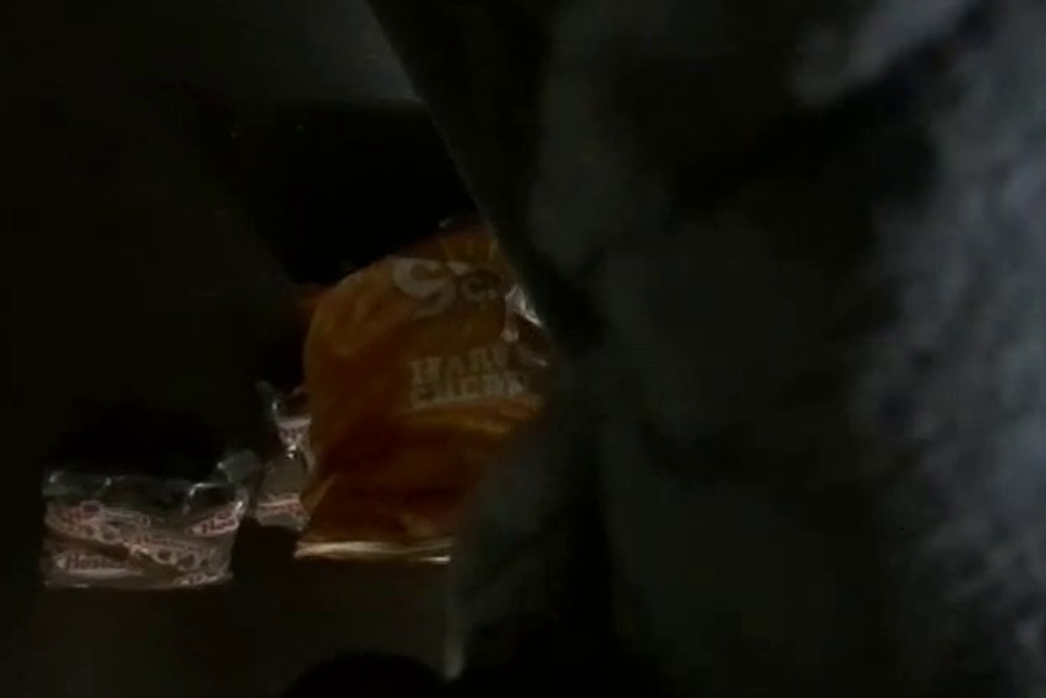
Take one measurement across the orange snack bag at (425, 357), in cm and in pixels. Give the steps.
Actual size ≈ 11.7 cm
Edges: (417, 560), (430, 239)
Size in pixels = √((430 − 417)² + (560 − 239)²) = 321 px
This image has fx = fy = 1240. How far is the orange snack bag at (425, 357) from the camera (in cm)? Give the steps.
Depth = focal length × actual size ÷ size in pixels = 1240 × 11.7 ÷ 321 = 45.2 cm
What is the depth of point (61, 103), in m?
0.387
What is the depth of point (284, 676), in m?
0.675
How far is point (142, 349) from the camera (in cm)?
47.2
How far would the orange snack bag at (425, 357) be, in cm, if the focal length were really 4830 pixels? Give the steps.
Depth = focal length × actual size ÷ size in pixels = 4830 × 11.7 ÷ 321 = 176.0 cm
